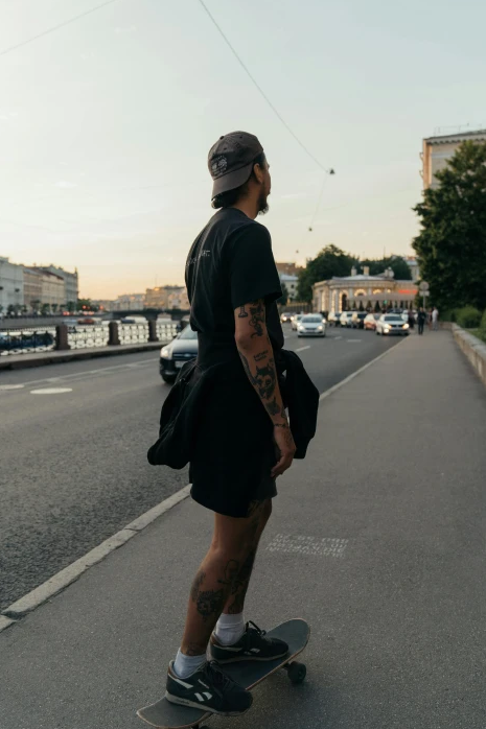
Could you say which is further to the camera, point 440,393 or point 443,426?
point 440,393

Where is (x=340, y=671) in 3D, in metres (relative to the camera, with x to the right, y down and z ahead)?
(0.39, 1.24, 2.91)

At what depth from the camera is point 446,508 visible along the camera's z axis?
5463mm

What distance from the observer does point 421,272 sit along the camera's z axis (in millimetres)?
53445

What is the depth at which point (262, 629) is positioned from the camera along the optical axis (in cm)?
320

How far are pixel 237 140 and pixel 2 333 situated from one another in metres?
25.5

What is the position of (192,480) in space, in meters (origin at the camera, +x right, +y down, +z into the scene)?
(-0.18, 0.42, 2.61)

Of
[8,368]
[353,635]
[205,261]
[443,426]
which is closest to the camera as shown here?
[205,261]

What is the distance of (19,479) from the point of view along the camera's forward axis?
654 cm

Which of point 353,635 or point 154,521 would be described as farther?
point 154,521

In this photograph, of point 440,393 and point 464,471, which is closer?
point 464,471

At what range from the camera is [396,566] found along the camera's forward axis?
4156 millimetres

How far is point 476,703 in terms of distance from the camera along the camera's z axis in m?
2.66

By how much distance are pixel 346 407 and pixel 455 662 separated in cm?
837

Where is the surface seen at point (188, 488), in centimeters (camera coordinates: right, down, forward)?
(-46, 105, 613)

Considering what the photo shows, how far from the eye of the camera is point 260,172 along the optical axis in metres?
2.61

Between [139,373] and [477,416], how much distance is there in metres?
10.0

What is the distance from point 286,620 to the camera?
3.29 m

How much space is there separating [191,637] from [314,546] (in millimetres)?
2041

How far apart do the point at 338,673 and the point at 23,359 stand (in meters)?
20.1

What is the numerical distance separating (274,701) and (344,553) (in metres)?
1.76

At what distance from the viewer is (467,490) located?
6029 mm

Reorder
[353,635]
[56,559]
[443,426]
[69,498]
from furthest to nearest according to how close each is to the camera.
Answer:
[443,426] > [69,498] > [56,559] > [353,635]
